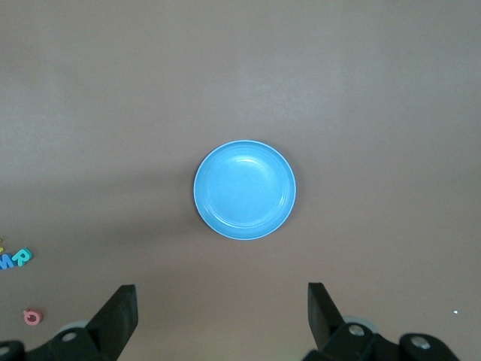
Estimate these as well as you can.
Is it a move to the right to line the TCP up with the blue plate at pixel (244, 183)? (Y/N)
Y
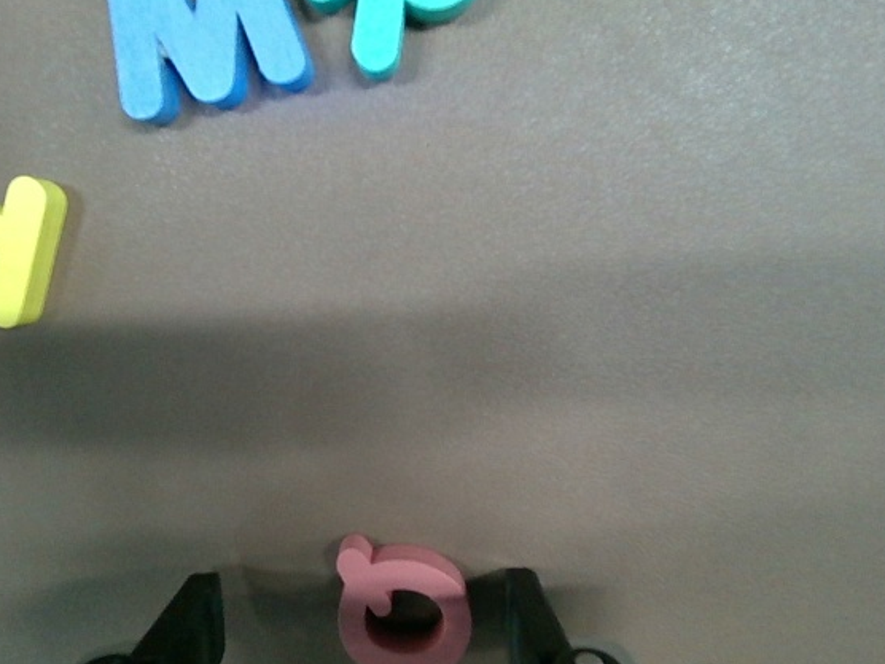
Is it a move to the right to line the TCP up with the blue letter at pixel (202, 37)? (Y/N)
N
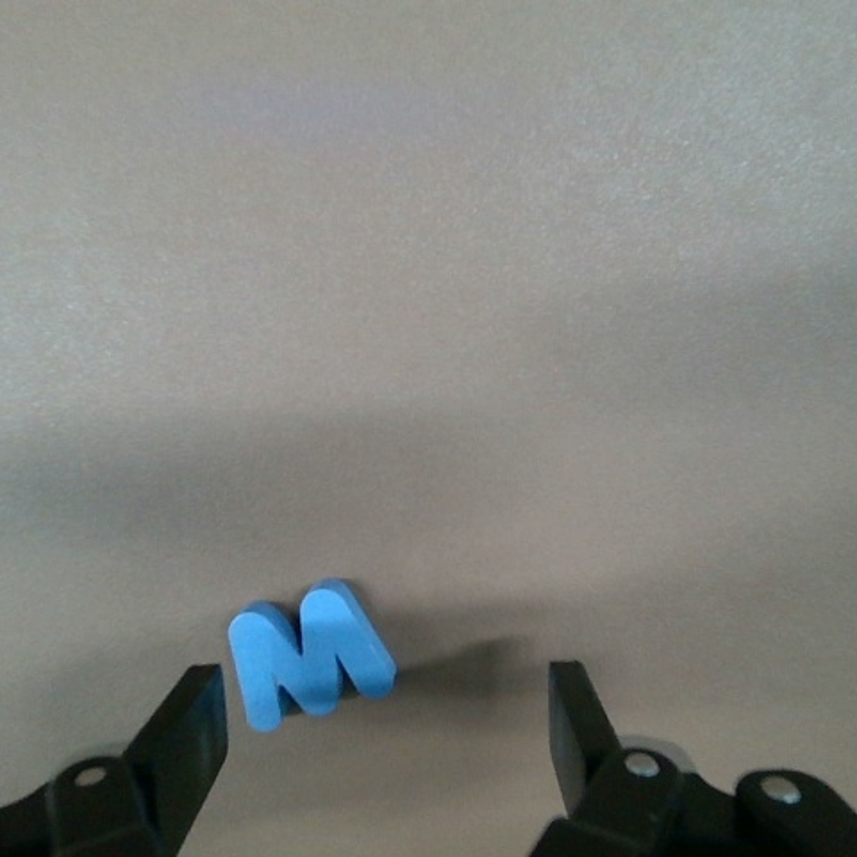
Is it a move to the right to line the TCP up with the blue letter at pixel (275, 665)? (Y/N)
N
